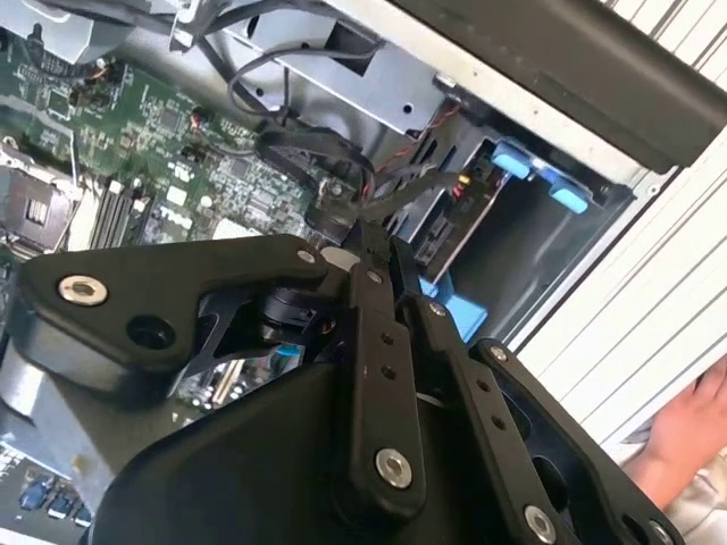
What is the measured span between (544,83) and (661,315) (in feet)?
1.102

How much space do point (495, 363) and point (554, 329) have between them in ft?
1.120

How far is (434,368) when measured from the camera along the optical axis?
0.102 meters

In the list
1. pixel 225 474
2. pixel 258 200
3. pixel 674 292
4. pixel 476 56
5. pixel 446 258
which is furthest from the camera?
pixel 674 292

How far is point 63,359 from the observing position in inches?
2.51

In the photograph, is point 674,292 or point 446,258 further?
point 674,292

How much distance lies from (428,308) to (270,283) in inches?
1.84

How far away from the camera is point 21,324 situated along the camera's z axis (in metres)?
0.063

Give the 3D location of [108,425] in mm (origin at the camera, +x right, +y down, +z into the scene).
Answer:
(-36, 22, 64)

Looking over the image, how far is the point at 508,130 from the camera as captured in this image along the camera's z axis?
198 mm

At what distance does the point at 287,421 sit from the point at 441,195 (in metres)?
0.160

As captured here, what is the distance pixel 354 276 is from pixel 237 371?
32.6cm

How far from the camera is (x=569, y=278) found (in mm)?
207

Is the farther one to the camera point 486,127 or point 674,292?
point 674,292

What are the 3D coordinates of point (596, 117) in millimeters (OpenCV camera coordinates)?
(90, -59, 171)

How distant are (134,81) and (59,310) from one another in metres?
0.308

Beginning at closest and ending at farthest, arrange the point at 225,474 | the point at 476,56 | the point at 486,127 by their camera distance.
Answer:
the point at 225,474
the point at 476,56
the point at 486,127

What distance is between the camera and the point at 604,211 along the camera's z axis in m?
0.204

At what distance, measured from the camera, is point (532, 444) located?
101 millimetres

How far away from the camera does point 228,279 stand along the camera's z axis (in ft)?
0.299

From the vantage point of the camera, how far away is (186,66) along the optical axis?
1.039 feet

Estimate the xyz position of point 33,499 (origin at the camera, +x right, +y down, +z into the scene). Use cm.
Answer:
(-25.4, 17.5, 34.3)
